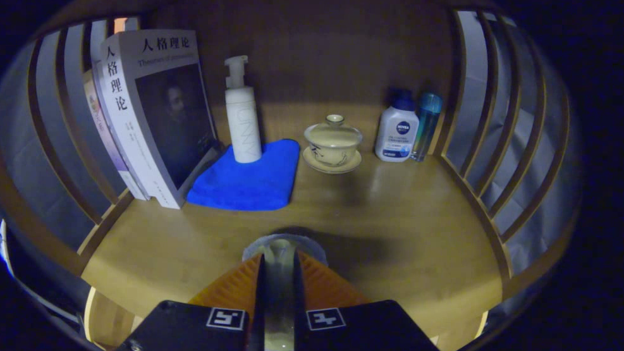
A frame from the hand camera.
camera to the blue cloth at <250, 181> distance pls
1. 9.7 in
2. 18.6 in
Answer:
1
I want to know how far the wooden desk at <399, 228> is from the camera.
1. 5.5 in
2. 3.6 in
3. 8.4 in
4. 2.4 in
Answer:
3
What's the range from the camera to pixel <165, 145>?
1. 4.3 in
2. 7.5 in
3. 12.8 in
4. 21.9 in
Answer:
2
